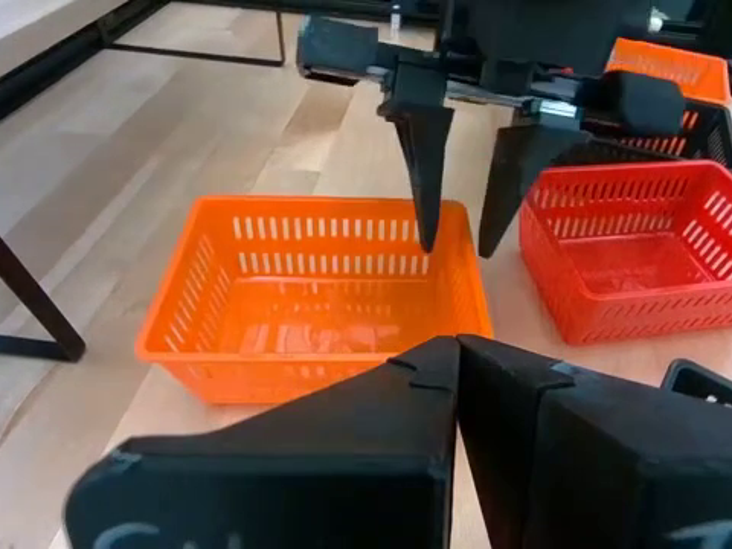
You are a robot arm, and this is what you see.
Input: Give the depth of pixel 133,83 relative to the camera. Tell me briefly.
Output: It's roughly 19.2 inches from the lens.
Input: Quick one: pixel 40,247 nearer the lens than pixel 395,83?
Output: Nope.
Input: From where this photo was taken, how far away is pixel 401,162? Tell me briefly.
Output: 16.0 inches.
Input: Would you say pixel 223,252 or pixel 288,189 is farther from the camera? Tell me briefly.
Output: Farther: pixel 288,189
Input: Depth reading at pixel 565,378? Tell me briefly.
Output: Roughly 2.7 inches from the viewpoint.
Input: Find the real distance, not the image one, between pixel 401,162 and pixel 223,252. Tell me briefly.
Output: About 7.0 inches, straight-line.
